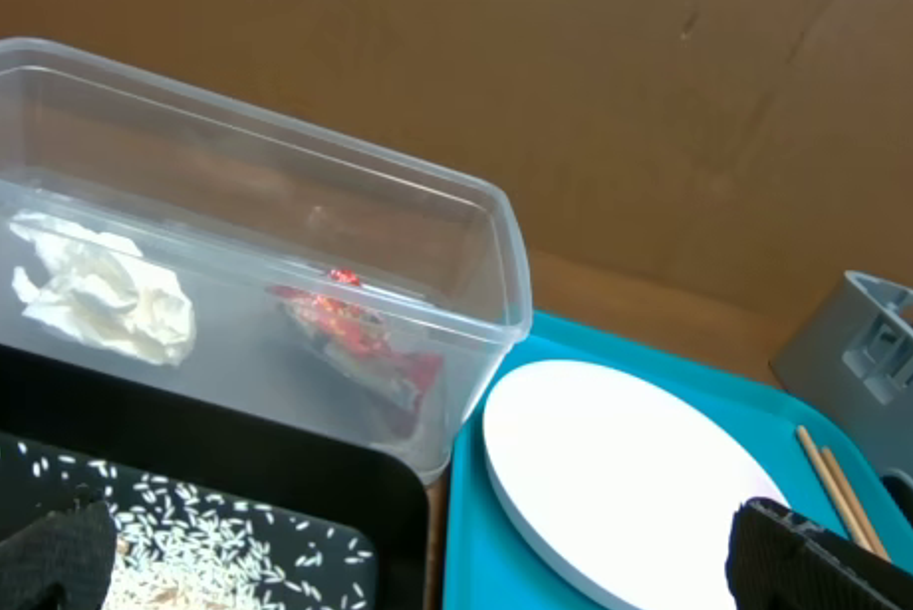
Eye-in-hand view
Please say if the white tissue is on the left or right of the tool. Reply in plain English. The white tissue lies to the gripper's left.
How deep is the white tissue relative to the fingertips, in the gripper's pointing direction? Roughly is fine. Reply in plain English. Along the tool axis, the white tissue sits beyond the tool tip by 172 mm.
